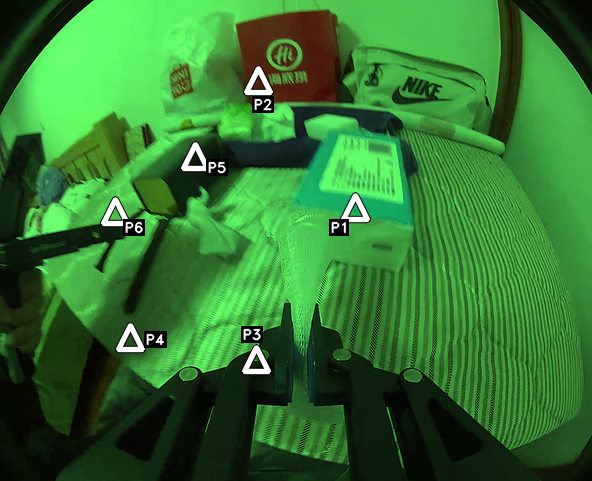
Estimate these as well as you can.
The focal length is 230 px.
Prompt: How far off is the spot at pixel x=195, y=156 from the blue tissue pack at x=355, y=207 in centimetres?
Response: The distance from the blue tissue pack at x=355, y=207 to the spot at pixel x=195, y=156 is 21.6 centimetres.

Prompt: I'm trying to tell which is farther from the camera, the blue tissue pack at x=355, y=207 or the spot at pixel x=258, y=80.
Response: In this photo, of the blue tissue pack at x=355, y=207 and the spot at pixel x=258, y=80, the more distant one is the spot at pixel x=258, y=80.

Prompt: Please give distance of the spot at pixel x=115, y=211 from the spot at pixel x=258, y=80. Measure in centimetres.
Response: Taking depth into account, the spot at pixel x=115, y=211 and the spot at pixel x=258, y=80 are 44.9 centimetres apart.

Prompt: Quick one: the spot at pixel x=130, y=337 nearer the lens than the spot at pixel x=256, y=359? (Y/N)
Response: N

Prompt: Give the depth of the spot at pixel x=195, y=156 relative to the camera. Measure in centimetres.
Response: Seen from the camera, the spot at pixel x=195, y=156 lies at a depth of 24.8 centimetres.

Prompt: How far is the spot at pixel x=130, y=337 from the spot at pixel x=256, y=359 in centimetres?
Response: The real-world distance between the spot at pixel x=130, y=337 and the spot at pixel x=256, y=359 is approximately 17.1 centimetres.

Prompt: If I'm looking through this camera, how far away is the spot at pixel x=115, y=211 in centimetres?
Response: The estimated depth of the spot at pixel x=115, y=211 from the camera is 29.7 centimetres.

